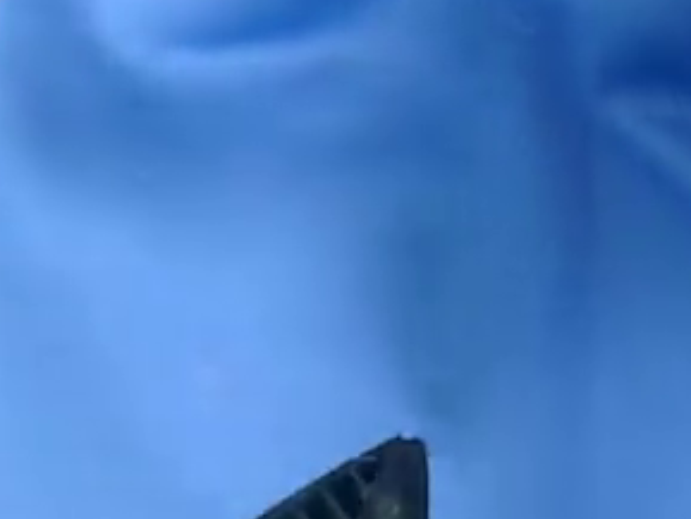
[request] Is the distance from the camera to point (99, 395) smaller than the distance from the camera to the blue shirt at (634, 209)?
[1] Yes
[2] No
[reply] [2] No
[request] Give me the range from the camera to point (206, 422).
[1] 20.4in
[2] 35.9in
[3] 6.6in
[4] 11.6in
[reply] [3] 6.6in
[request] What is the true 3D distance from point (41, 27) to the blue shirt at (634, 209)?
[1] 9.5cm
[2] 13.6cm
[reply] [1] 9.5cm
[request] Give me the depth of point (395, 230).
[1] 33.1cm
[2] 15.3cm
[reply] [2] 15.3cm
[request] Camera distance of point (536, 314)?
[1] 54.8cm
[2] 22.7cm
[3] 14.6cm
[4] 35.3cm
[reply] [3] 14.6cm
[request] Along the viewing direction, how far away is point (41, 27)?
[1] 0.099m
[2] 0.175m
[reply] [2] 0.175m
